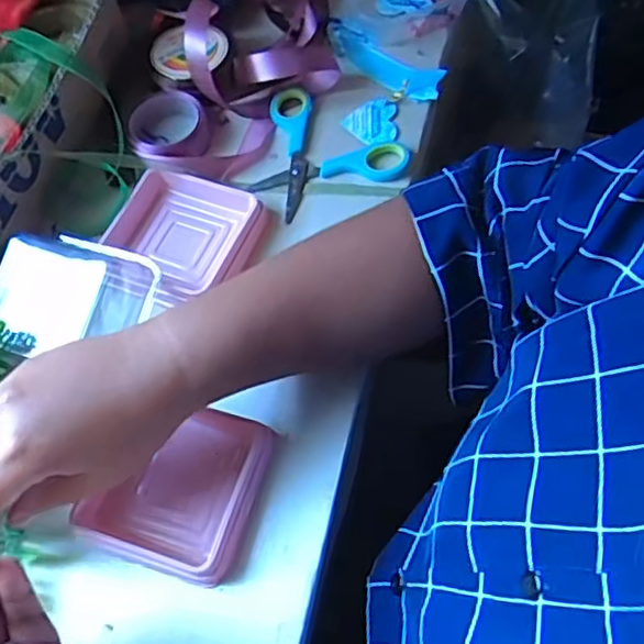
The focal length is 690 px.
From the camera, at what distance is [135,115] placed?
1.687 ft

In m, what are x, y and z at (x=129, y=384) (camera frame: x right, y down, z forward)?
(-0.093, 0.030, 0.333)

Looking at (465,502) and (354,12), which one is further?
(354,12)

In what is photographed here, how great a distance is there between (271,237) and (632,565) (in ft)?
0.986

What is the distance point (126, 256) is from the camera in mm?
433

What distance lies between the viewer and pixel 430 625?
31.9 cm

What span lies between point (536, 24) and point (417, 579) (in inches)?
19.50

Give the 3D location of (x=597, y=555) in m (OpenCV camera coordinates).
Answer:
(0.111, 0.094, 0.276)

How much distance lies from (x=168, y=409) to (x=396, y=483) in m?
0.349

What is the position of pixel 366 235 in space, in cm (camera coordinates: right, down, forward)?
(2.5, -4.9, 38.7)

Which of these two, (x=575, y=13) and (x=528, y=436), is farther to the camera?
(x=575, y=13)

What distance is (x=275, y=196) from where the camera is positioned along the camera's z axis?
0.486 metres

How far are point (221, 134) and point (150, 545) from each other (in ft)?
0.979

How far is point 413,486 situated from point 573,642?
37.3 centimetres

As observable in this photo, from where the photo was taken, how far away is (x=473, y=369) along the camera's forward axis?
435 millimetres

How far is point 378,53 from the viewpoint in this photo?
544mm

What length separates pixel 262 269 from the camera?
365 millimetres

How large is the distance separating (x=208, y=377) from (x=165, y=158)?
0.202 meters

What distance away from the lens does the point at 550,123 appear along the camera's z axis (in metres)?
0.665

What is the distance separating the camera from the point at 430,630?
317mm

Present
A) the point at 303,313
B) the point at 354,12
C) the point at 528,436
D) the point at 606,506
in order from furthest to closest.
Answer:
the point at 354,12
the point at 303,313
the point at 528,436
the point at 606,506

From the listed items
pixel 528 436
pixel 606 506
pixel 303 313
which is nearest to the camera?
pixel 606 506

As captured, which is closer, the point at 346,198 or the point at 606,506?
the point at 606,506
